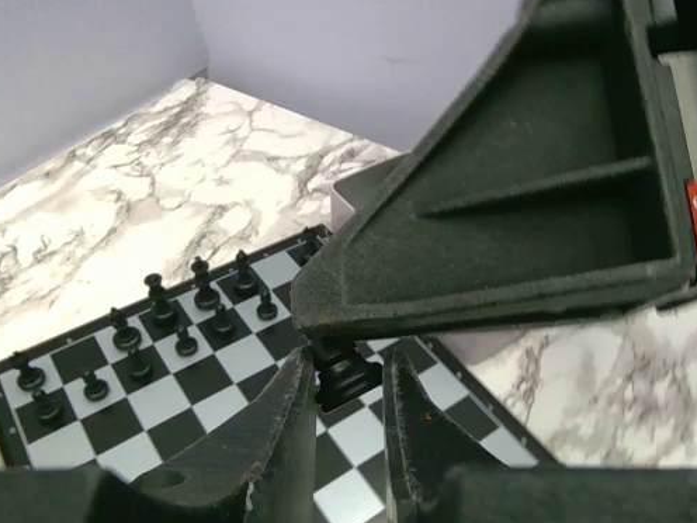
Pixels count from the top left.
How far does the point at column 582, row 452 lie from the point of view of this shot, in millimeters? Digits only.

395

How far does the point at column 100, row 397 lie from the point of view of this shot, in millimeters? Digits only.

402

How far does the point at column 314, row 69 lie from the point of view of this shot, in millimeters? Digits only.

701

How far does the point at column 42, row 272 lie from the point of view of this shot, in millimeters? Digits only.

512

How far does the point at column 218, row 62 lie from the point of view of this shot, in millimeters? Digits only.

775

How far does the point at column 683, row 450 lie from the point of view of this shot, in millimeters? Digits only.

396

